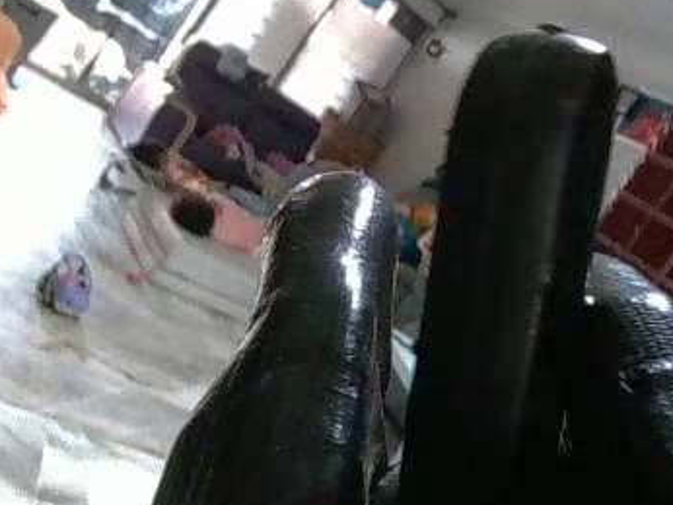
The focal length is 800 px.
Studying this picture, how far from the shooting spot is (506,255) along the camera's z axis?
0.232 feet

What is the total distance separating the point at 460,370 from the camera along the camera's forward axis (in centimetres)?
7.2

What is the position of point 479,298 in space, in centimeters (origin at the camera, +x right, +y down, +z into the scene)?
(1.3, 0.4, 7.1)

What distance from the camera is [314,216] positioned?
89mm

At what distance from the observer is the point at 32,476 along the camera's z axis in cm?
169.1

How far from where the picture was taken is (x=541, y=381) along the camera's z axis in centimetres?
7.1

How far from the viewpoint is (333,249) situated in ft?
0.268

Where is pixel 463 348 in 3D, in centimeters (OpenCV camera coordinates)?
(1.2, 0.9, 7.2)

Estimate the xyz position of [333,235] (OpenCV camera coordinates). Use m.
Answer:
(0.000, -0.002, 0.084)

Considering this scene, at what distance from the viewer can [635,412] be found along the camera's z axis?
0.210ft

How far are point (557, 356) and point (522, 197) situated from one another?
0.015 m

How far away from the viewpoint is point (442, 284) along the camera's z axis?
7.5 cm

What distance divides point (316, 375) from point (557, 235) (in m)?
0.025

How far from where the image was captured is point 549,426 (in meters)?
0.071
